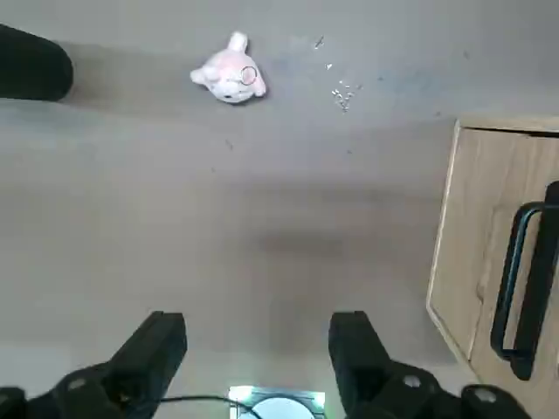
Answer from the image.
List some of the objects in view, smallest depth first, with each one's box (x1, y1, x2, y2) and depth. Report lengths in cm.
- wooden cabinet: [427, 120, 559, 418], 41.5 cm
- pink plush toy: [190, 32, 266, 103], 45.0 cm
- black cylinder: [0, 24, 73, 101], 45.2 cm

